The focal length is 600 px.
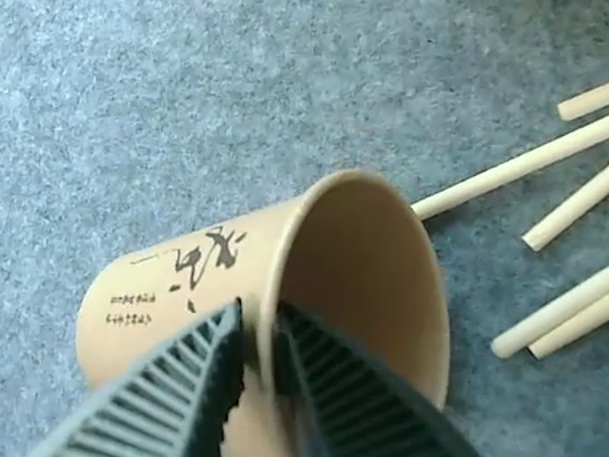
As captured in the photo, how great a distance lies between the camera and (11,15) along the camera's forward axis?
0.884 ft

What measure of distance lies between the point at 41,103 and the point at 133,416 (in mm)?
202

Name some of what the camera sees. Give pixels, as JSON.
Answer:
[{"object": "tipped paper cup", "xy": [357, 273]}]

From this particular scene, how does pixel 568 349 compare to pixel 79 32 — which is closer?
pixel 568 349

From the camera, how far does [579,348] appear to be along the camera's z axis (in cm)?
16.6

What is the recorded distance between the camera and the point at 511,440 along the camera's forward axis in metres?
0.17

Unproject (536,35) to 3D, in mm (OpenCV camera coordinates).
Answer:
(69, -58, 179)

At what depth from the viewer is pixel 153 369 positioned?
0.10 m

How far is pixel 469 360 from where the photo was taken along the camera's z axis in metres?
0.18

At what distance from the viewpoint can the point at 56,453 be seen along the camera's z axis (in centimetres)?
8.6

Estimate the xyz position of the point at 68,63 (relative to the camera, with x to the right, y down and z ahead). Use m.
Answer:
(-0.099, -0.070, 0.252)

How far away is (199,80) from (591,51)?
0.436 ft

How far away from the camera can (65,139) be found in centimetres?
24.9

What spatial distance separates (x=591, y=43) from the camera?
6.81 inches

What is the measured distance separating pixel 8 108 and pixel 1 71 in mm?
19

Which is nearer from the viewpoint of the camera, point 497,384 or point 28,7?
point 497,384

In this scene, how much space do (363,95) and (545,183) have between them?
0.06 metres
